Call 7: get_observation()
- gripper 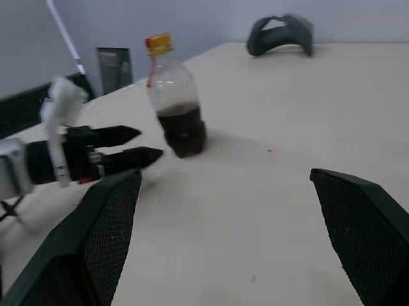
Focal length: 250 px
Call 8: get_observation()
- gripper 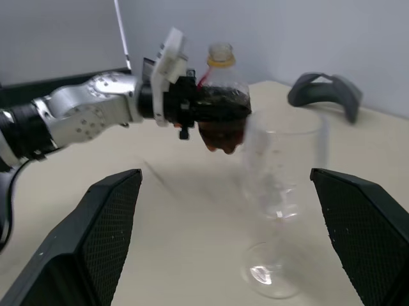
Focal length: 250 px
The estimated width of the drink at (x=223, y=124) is 0.06 m.
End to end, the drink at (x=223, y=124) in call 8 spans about 0.13 m.
